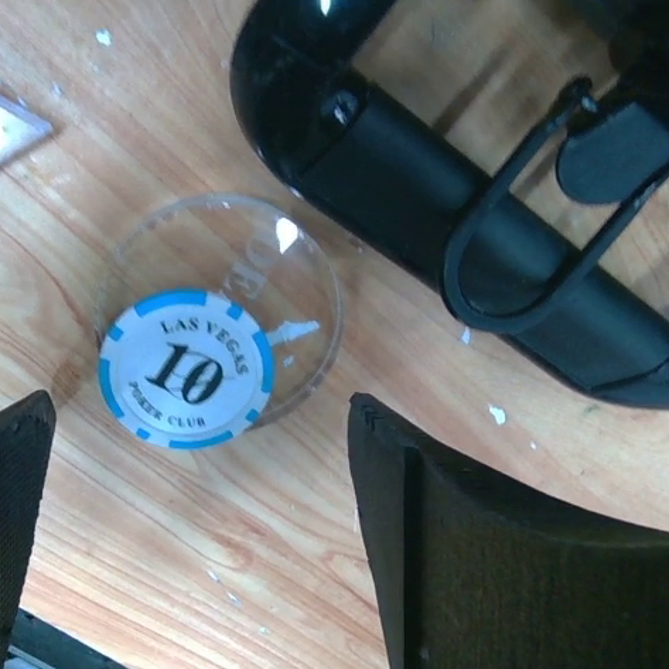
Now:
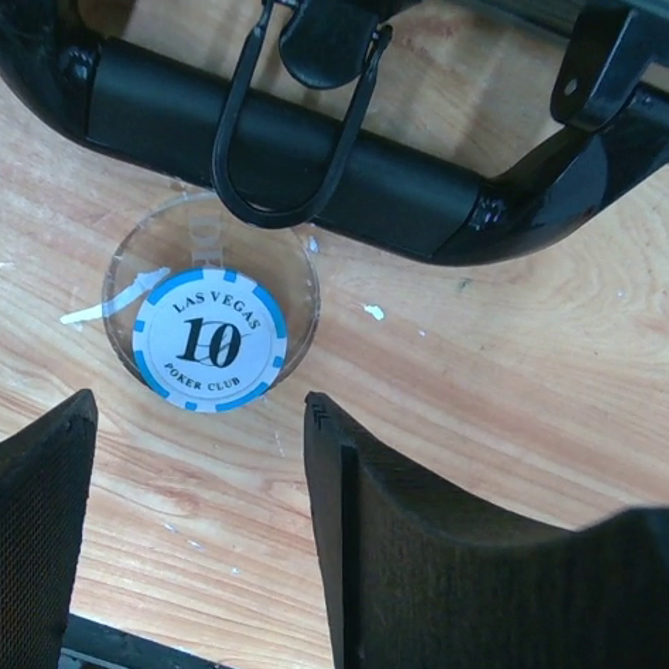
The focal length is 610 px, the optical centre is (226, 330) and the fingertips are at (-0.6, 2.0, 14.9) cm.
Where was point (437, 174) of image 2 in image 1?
[642, 319]
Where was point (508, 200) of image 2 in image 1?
out of view
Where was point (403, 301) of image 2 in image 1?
[528, 411]
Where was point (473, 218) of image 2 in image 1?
[659, 371]
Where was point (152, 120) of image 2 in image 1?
[388, 186]
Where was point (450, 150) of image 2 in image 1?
[632, 280]
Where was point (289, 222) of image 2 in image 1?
[491, 327]
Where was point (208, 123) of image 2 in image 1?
[445, 208]
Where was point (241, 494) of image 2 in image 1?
[298, 559]
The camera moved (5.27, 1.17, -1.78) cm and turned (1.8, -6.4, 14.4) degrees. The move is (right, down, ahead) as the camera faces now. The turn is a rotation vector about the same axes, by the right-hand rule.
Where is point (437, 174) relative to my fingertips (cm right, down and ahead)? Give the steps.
In image 1: (642, 319)
Lens distortion: small
Corrected for the turn = (642, 319) rotated by (-1.8, 6.4, -14.4) degrees = (733, 217)
Shift in x = 733 - 437 = 296 px
Pixels from centre = 733 - 226 = 507 px
Depth = (focal length · move right - pixels from centre · move ahead) / shift = (610 · 5.27 - 507 · (-1.78)) / 296 = (3214.7 - (-902.46)) / 296 = 4117.16 / 296 = 13.9 cm
Right of the camera = (x - centre x) · depth / focal length = (437 - 226) · 13.9 / 610 = 4.8 cm
Down from the camera = (y - centre y) · depth / focal length = (174 - 330) · 13.9 / 610 = -3.6 cm
Offset = (right, down, depth) - fingertips = (4.8, -3.6, 13.9) - (-0.6, 2.0, 14.9) = (5.4, -5.6, -1.0) cm
Between the fingers? no
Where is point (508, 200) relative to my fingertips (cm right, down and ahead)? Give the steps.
In image 1: out of view, so can't triangulate
Depth ≈ 13.5 cm
Right of the camera = (x - centre x) · depth / focal length = (508 - 226) · 13.5 / 610 = 6.2 cm
Down from the camera = (y - centre y) · depth / focal length = (200 - 330) · 13.5 / 610 = -2.9 cm
Offset = (right, down, depth) - fingertips = (6.2, -2.9, 13.5) - (-0.6, 2.0, 14.9) = (6.8, -4.9, -1.4) cm
Between the fingers? no
